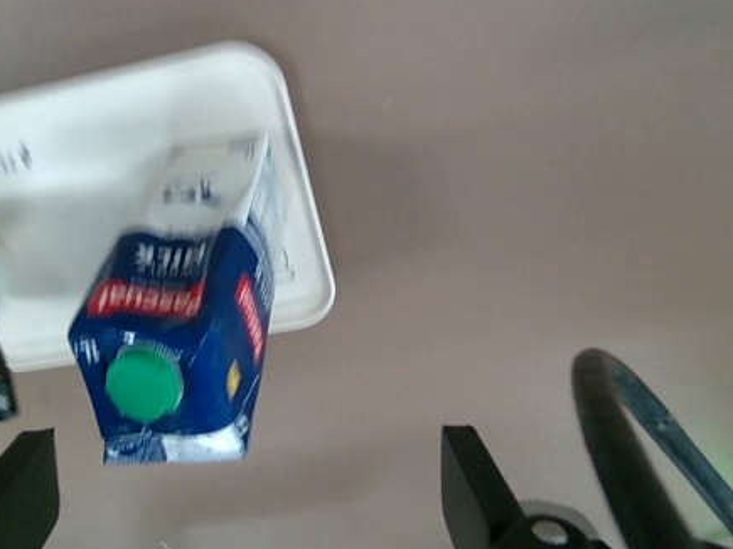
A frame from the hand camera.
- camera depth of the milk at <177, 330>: 0.274 m
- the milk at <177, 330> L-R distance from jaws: 0.036 m left
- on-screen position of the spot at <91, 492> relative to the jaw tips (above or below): below
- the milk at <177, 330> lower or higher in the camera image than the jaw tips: higher
